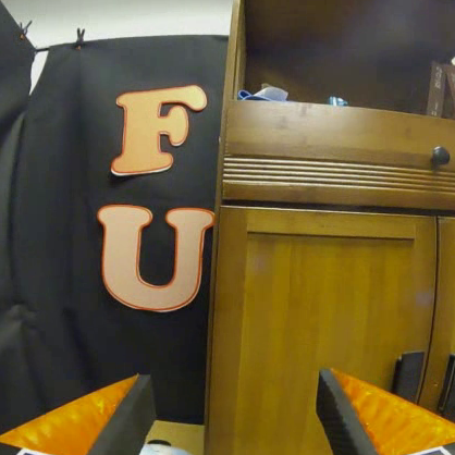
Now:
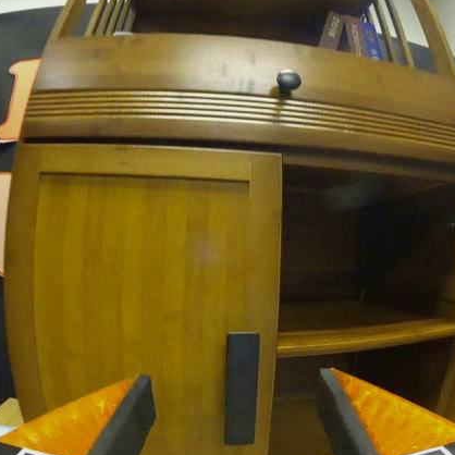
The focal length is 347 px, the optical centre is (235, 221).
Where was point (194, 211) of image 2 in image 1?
[376, 264]
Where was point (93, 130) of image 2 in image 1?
[293, 195]
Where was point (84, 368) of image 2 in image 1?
[277, 392]
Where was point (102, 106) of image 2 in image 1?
[298, 174]
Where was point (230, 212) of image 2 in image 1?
[400, 264]
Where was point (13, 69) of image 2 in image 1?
[120, 100]
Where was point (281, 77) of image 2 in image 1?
[434, 153]
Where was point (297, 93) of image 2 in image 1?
[446, 165]
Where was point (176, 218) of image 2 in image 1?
[363, 270]
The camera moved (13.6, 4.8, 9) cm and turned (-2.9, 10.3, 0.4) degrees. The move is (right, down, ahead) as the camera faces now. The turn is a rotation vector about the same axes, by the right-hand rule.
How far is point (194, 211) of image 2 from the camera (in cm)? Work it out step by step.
In image 1: (376, 264)
Lens distortion: too large to triangulate
Depth by eye ≈ 32.8 cm
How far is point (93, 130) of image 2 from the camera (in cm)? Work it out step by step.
In image 1: (293, 195)
Lens distortion: too large to triangulate
Depth by eye ≈ 31.4 cm
